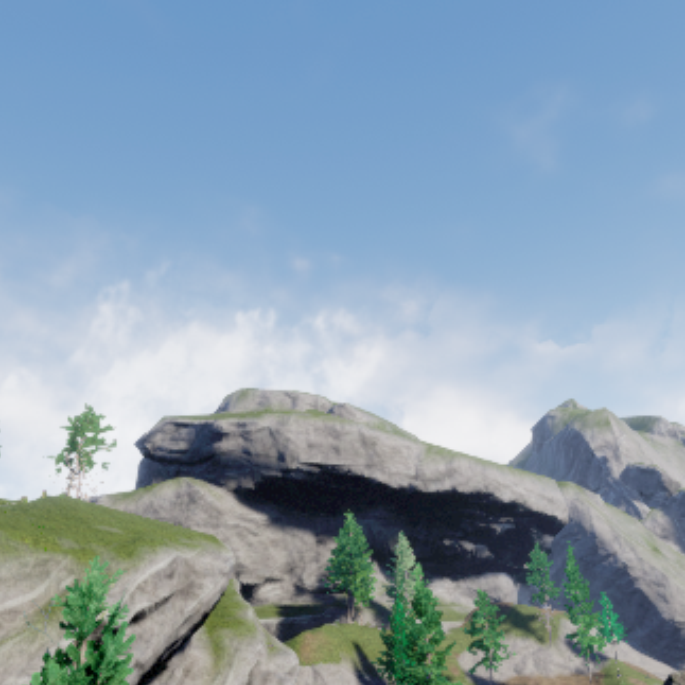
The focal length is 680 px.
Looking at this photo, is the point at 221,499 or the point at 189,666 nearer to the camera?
the point at 189,666

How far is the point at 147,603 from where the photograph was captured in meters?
40.4

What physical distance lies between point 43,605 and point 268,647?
22.2m

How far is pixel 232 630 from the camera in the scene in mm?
54611

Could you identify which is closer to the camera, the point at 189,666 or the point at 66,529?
the point at 66,529

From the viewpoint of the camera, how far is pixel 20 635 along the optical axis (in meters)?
35.9

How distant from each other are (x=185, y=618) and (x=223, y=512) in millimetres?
36332

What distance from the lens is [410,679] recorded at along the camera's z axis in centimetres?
5086

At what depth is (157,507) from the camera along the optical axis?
7893cm

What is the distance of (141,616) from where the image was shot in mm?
40481

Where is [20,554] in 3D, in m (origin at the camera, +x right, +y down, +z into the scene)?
(-17.16, 12.12, 40.54)

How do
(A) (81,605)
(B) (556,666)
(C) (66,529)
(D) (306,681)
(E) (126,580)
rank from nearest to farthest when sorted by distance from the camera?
1. (A) (81,605)
2. (E) (126,580)
3. (C) (66,529)
4. (D) (306,681)
5. (B) (556,666)

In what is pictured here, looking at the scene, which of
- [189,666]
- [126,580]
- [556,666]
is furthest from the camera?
[556,666]

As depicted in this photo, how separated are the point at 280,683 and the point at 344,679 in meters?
12.1

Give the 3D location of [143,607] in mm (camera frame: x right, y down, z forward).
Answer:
(-10814, 15376, 40042)

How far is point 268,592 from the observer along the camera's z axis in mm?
80229

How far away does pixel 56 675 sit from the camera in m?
8.09

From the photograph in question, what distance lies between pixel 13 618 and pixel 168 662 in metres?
11.6

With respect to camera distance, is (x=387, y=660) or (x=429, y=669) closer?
(x=429, y=669)

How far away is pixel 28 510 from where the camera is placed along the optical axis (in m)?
49.6

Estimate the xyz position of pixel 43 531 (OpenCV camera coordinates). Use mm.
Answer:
(-17427, 11880, 44321)

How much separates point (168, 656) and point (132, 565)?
7644 millimetres

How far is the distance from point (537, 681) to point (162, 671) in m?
45.6
